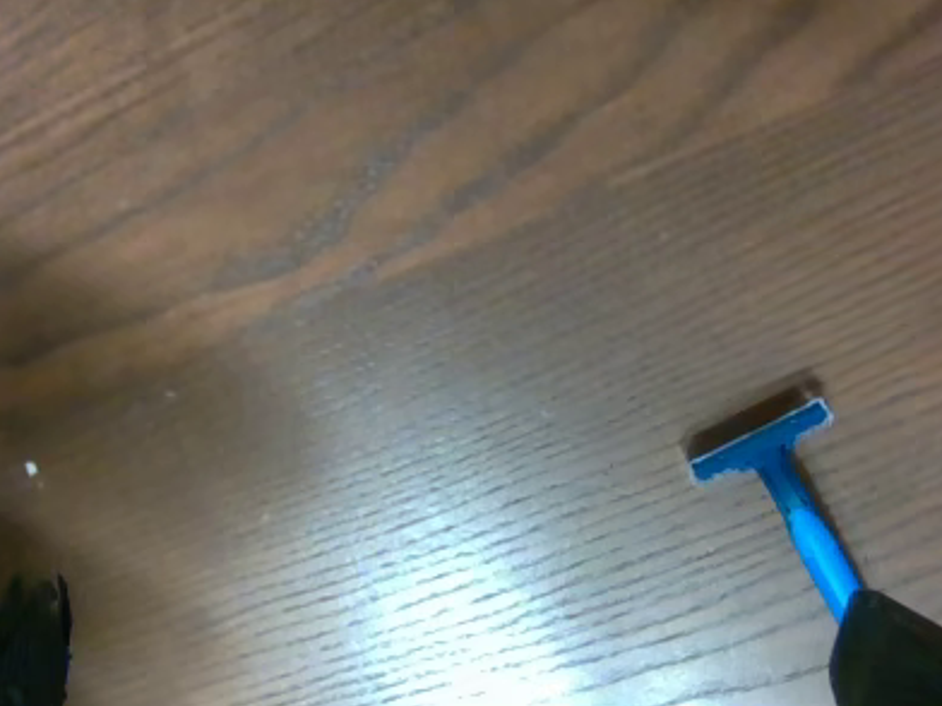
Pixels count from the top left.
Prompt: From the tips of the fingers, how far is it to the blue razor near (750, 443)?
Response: 160 millimeters

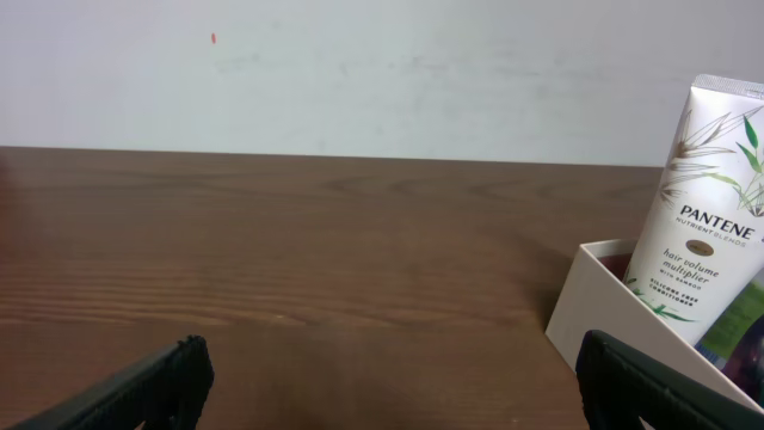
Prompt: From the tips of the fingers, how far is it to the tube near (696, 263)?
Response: 217 millimeters

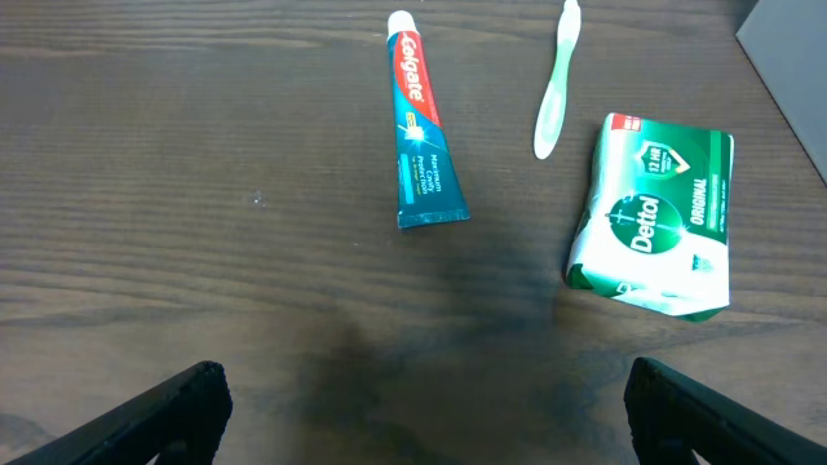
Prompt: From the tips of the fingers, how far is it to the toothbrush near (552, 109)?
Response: 183 millimeters

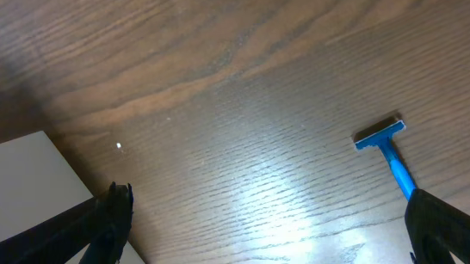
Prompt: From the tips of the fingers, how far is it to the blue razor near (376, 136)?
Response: 160 millimeters

